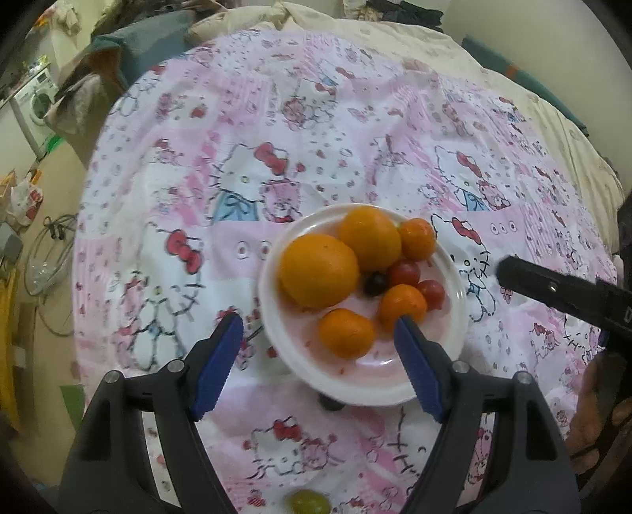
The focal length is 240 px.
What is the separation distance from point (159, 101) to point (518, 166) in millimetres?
686

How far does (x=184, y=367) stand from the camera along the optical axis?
0.226ft

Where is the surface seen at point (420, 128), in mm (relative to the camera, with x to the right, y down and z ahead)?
(186, -225, 370)

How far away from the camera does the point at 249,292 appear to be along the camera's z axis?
0.660ft

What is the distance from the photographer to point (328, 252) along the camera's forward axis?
0.188 metres

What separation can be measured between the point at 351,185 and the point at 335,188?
20mm

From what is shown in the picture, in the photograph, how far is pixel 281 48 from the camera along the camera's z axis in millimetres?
416

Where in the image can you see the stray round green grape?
(309, 502)

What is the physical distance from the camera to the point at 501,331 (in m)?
0.208

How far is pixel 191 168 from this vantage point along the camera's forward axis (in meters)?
0.253

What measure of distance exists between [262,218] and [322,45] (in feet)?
1.777

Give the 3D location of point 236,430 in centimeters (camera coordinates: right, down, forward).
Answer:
(-6.4, 14.0, 14.8)

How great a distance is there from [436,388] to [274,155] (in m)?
0.291

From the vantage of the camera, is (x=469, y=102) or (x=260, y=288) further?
(x=469, y=102)

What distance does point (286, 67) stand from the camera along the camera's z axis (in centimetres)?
37.6

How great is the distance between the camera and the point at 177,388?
0.199 feet

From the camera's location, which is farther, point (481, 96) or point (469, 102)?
point (481, 96)

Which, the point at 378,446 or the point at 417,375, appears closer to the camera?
the point at 417,375
